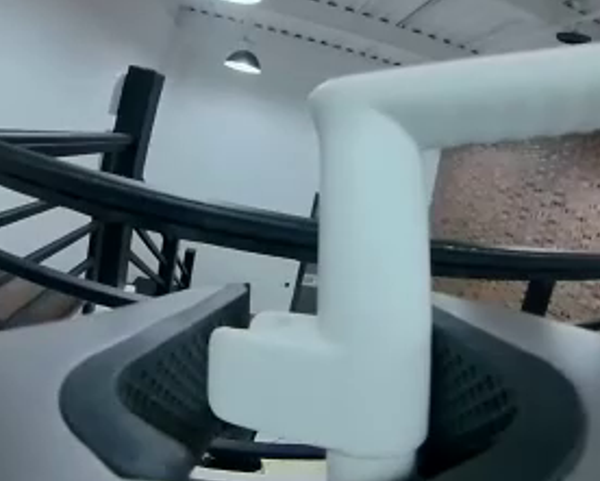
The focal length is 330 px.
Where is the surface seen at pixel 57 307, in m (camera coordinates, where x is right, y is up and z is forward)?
(-1.036, -0.352, 1.329)

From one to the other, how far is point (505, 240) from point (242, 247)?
16.465ft

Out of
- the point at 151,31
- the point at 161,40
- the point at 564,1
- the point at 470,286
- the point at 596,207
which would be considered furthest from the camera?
the point at 470,286

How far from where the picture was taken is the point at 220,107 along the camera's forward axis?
5.310 meters

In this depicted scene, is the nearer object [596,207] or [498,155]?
[596,207]

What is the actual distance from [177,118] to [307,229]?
5.509 m

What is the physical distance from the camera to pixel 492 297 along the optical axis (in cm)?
468.5

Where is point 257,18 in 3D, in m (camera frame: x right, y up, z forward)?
(-0.763, 3.543, 4.518)

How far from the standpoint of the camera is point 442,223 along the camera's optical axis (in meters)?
6.203

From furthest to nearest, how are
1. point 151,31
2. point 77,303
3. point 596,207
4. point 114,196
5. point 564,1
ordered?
point 151,31 → point 596,207 → point 564,1 → point 77,303 → point 114,196

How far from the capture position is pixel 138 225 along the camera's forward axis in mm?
598

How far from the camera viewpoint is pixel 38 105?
7.540 feet

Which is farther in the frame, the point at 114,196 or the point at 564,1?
the point at 564,1

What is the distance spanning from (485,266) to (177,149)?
5.610 metres

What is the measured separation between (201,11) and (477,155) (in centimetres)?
558.4

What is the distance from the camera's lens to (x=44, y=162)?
0.528m

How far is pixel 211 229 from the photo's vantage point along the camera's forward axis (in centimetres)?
60.6

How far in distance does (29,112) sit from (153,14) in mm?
2633

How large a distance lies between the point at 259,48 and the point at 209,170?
2.342m

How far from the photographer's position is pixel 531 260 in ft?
2.382

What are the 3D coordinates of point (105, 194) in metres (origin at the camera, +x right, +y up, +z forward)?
(-0.351, 0.064, 0.557)

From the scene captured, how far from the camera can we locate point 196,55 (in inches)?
195.42

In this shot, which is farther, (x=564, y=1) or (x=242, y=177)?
(x=242, y=177)
